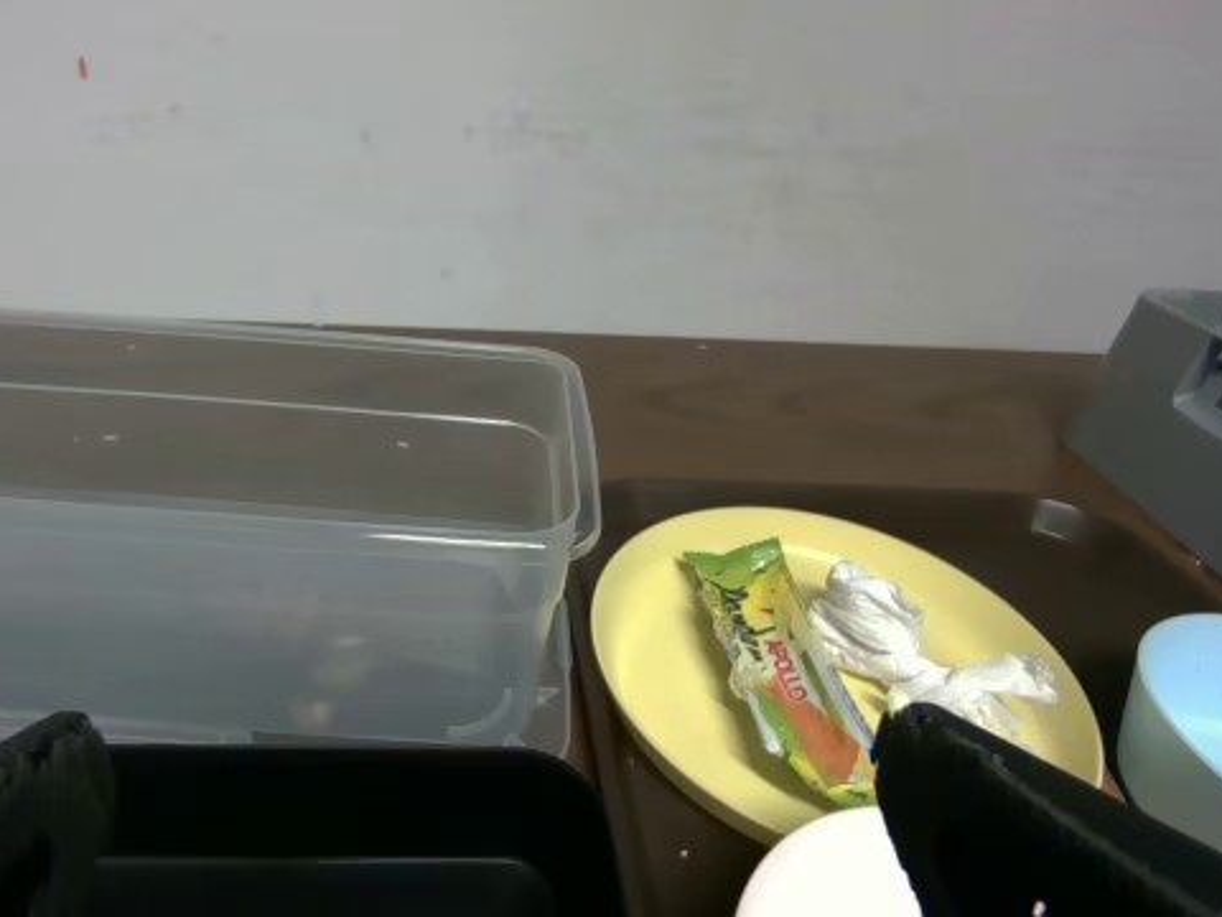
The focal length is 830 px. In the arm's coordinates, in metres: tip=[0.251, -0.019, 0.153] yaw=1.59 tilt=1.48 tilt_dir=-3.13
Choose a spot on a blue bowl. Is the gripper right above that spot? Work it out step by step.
Blue bowl: pixel (1202, 803)
Going straight down, the gripper lands: below the image
Error right in the image: about 0.233 m
Error up in the image: about 0.098 m
Image right, in the arm's axes = (cos(yaw), sin(yaw)) = (cos(1.59), sin(1.59)) = (-0.019, 1.000)
Image up, in the arm's axes = (-sin(yaw), cos(yaw)) = (-1.000, -0.019)
Move = error right * image right + error up * image up = 0.233 * (-0.019, 1.000) + 0.098 * (-1.000, -0.019) = (-0.102, 0.231) m
New position = tip + move = (0.251, -0.019) + (-0.102, 0.231) = (0.149, 0.212) m
Length of the move = sqrt((-0.102)^2 + 0.231^2) = 0.253 m
Lined up (within 0.02 m)? 0.253 >= 0.02, so no
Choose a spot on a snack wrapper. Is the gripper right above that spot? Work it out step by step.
Snack wrapper: pixel (782, 678)
Going straight down, the gripper lands: below the image
Error right in the image: about 0.122 m
Error up in the image: about 0.155 m
Image right, in the arm's axes = (cos(yaw), sin(yaw)) = (cos(1.59), sin(1.59)) = (-0.019, 1.000)
Image up, in the arm's axes = (-sin(yaw), cos(yaw)) = (-1.000, -0.019)
Move = error right * image right + error up * image up = 0.122 * (-0.019, 1.000) + 0.155 * (-1.000, -0.019) = (-0.157, 0.119) m
New position = tip + move = (0.251, -0.019) + (-0.157, 0.119) = (0.094, 0.100) m
Length of the move = sqrt((-0.157)^2 + 0.119^2) = 0.197 m
Lined up (within 0.02 m)? 0.197 >= 0.02, so no
